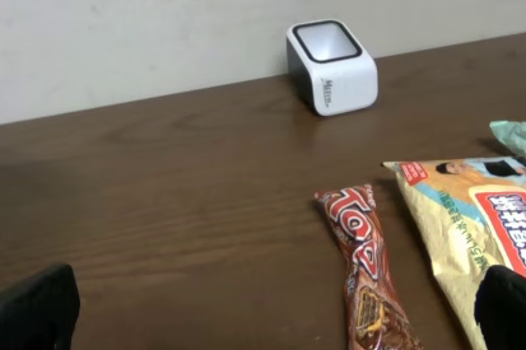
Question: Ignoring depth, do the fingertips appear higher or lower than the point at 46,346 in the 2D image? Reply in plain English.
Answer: The fingertips are higher in the 2D image.

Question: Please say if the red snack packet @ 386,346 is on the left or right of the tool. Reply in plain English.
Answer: Relative to the end effector, the red snack packet @ 386,346 falls on the right.

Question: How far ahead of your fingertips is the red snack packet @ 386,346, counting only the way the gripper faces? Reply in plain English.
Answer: The red snack packet @ 386,346 lies ahead of the gripper tips, along the gripper axis, by 8.9 centimeters.

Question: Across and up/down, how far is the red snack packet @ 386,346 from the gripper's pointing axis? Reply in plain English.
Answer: To line the gripper up with the red snack packet @ 386,346 in its own frame, it should move 6.4 centimeters to the right and 13.6 centimeters down.

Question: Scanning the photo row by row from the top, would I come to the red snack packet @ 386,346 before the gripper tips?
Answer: No.

